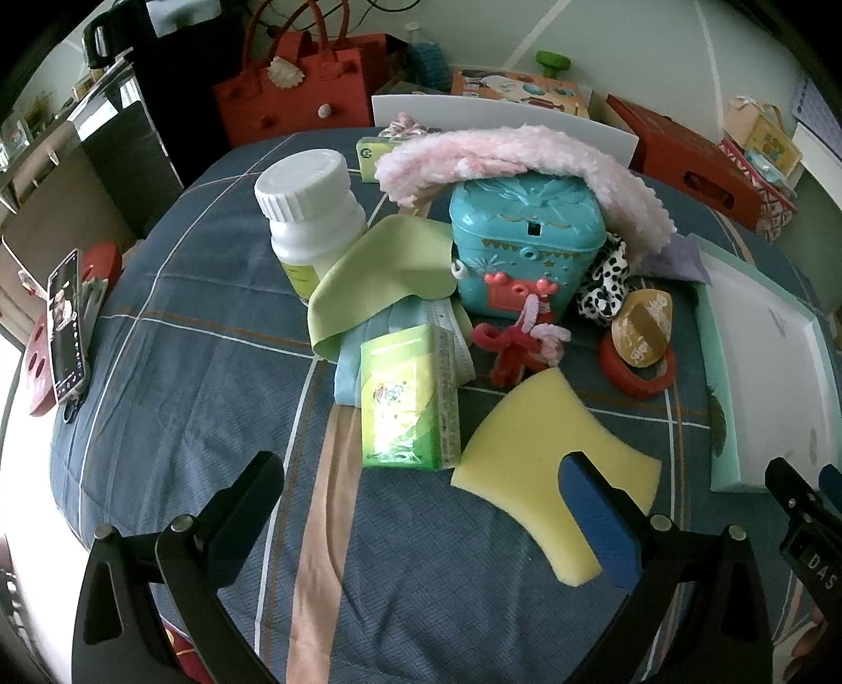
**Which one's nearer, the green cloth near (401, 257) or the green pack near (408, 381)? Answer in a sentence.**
The green pack is nearer.

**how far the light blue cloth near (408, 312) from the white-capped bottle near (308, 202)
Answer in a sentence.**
That's roughly 3.2 inches.

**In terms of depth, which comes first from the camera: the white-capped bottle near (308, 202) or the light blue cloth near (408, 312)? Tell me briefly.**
the white-capped bottle

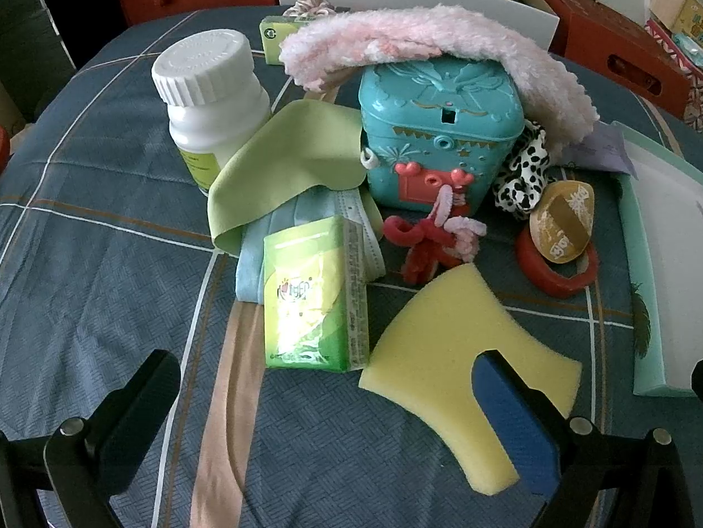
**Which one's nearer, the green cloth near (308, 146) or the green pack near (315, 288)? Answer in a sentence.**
The green pack is nearer.

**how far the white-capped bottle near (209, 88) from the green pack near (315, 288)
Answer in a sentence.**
That's roughly 3.9 inches.

